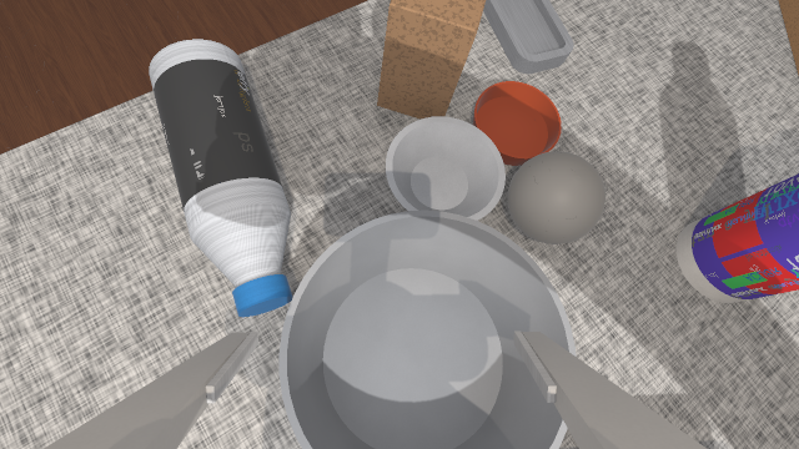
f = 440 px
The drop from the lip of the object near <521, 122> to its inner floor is 1.3 centimetres.
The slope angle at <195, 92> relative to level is 3 degrees.
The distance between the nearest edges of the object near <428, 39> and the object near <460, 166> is 0.9 centimetres.
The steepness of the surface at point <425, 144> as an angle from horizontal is 55 degrees.
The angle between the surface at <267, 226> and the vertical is 44 degrees.
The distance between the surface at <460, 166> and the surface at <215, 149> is 16.2 centimetres.
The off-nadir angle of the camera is 21 degrees.
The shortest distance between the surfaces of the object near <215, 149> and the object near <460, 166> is 6.3 centimetres.
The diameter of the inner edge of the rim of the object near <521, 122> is 6.2 centimetres.
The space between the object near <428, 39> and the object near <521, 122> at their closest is 1.9 centimetres.
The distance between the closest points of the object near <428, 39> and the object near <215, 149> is 8.4 centimetres.
